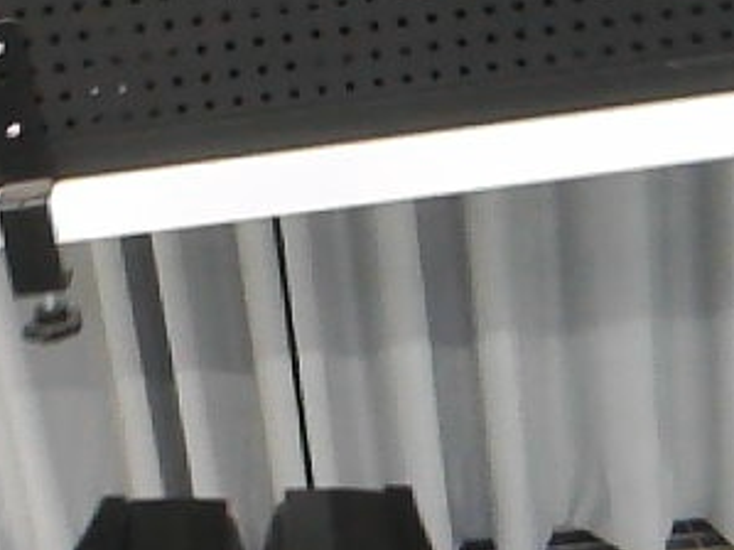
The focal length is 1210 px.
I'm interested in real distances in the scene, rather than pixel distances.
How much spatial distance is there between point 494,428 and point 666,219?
32.6cm

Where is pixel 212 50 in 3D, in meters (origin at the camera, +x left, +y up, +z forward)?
(0.084, 0.122, 0.652)

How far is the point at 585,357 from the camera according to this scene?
1541 millimetres

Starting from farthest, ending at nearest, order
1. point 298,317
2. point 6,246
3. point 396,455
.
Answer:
point 396,455 → point 298,317 → point 6,246

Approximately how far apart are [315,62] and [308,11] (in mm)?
28

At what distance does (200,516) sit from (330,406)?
1369 mm

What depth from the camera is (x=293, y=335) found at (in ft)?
4.719

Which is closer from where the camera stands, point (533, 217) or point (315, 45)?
point (315, 45)

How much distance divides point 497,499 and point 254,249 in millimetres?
470

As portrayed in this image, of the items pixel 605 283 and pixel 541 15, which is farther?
pixel 605 283

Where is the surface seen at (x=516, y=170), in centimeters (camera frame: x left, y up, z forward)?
(-8.1, 5.7, 66.8)

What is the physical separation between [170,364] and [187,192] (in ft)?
2.733

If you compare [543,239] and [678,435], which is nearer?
[543,239]

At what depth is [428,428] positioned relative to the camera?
59.65 inches

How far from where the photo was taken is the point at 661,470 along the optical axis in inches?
62.63

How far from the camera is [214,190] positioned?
0.657m

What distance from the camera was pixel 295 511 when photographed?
112mm

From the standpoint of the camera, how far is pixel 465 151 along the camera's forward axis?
66.7 centimetres

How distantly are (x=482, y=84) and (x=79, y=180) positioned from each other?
0.756 ft

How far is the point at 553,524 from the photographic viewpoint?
163.3 centimetres

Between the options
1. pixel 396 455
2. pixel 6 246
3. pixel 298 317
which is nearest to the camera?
pixel 6 246

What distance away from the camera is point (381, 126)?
67.8 cm

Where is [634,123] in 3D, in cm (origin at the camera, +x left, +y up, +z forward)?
(-14.5, 8.2, 67.5)
